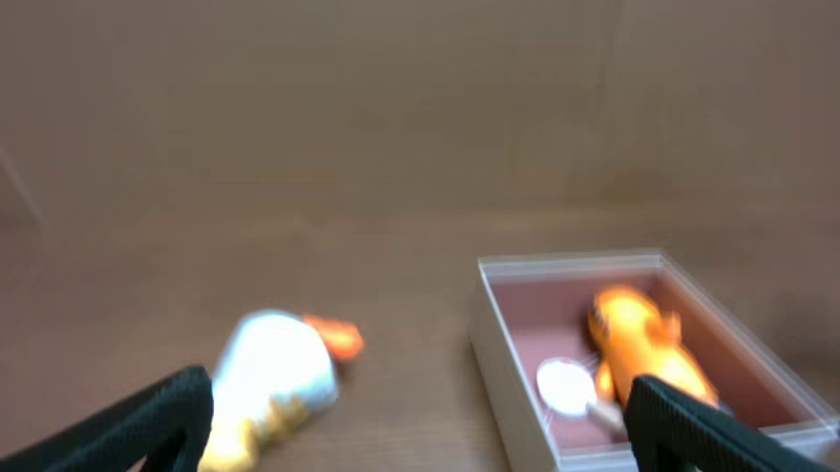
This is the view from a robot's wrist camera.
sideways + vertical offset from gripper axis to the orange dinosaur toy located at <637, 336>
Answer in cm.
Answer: It's 18.9 centimetres right and 16.9 centimetres down in the gripper's frame.
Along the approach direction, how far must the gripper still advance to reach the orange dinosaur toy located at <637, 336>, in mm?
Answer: 225 millimetres or so.
